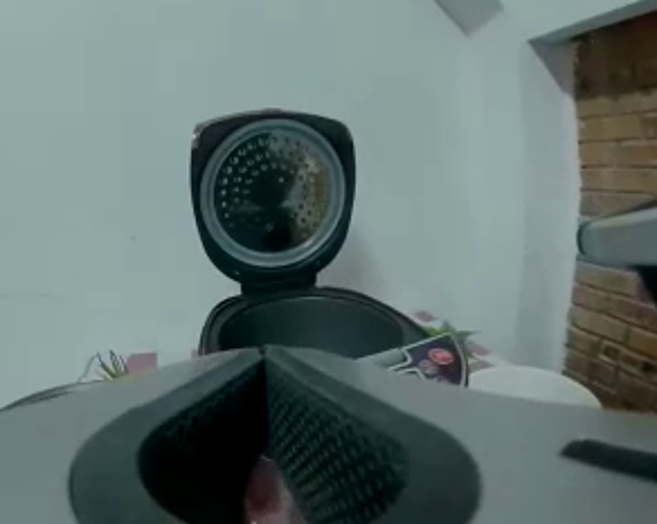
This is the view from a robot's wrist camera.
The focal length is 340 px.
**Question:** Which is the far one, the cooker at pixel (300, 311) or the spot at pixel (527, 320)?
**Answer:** The spot at pixel (527, 320).

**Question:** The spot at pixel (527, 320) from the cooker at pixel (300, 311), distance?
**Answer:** Approximately 635 mm.

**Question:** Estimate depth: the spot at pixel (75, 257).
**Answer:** Approximately 574 mm.

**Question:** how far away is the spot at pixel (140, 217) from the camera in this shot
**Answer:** Approximately 604 mm.

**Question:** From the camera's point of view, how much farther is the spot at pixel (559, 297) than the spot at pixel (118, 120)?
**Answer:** Approximately 336 mm.

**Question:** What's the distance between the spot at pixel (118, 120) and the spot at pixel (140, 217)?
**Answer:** Approximately 202 mm.

